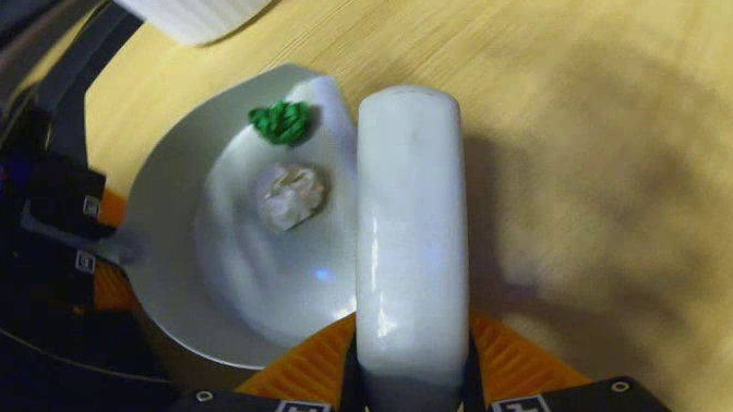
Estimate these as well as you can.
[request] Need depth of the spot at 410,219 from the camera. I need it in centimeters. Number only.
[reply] 10.8
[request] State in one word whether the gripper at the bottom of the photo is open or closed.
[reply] Closed
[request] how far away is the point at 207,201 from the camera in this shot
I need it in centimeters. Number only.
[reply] 25.2
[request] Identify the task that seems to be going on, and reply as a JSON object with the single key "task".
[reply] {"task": "collecting crumpled pieces in a dustpan"}
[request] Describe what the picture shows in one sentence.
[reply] A gripper with orange fingers holds a long, smooth white object over a light wooden surface, beside a grey dustpan containing a green crumpled piece and a white crumpled piece.
